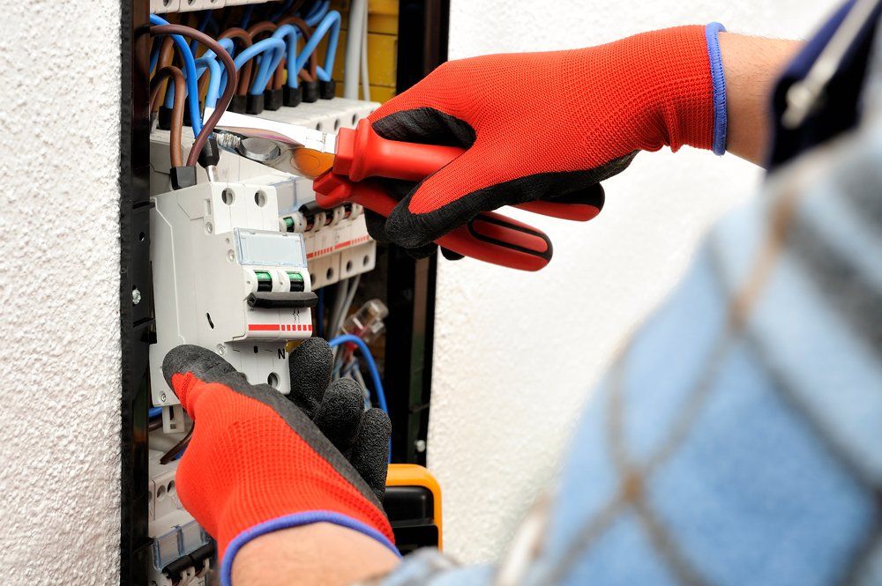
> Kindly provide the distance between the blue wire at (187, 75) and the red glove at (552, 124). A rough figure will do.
approx. 17cm
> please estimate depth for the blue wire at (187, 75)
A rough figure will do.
approx. 64cm
